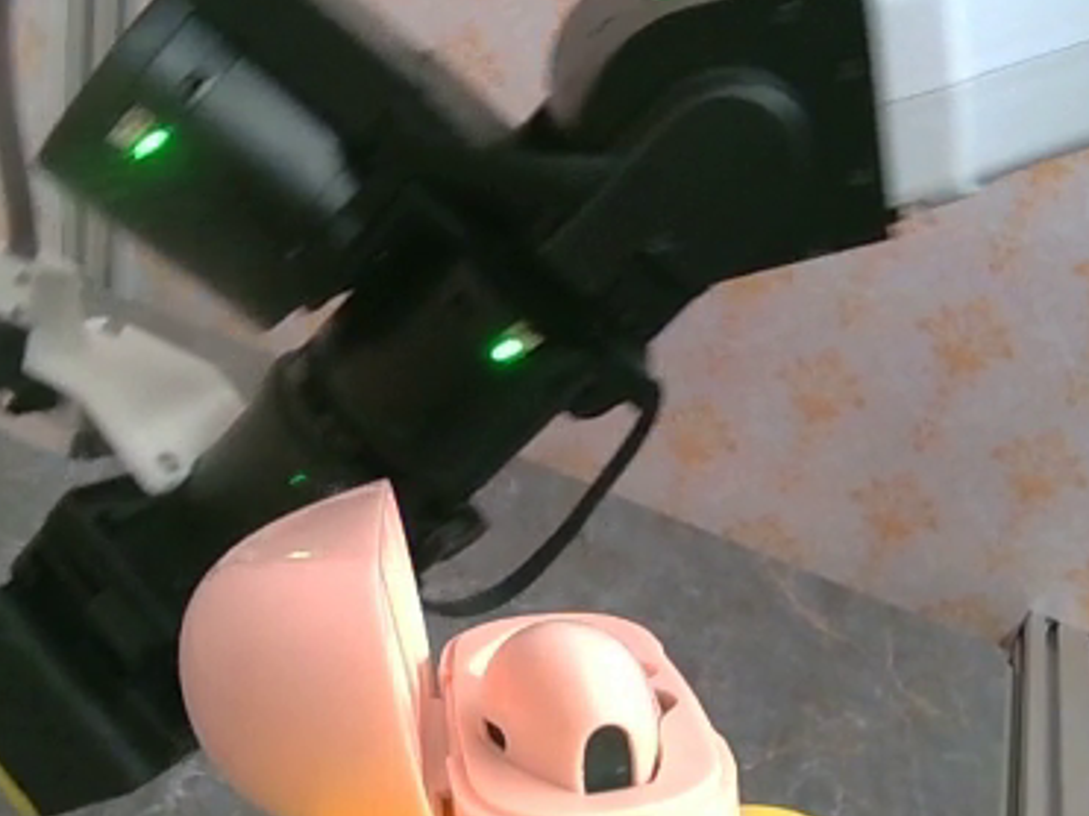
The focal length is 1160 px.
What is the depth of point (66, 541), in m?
0.27
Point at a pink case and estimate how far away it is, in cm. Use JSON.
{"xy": [321, 708], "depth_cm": 8.4}
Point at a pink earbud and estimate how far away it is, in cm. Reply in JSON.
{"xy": [567, 702], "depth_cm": 8.2}
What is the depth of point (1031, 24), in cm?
23.0
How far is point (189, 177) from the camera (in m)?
0.23
